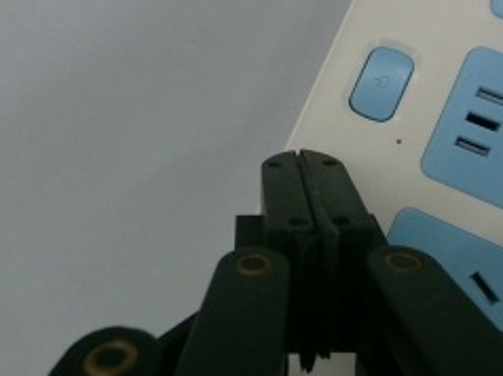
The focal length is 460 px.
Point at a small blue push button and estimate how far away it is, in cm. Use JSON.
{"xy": [387, 68], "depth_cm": 11.4}
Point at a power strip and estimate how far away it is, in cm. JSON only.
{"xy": [487, 74], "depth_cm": 10.9}
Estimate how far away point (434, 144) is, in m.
0.109
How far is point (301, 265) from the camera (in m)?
0.077
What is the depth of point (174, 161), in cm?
15.5
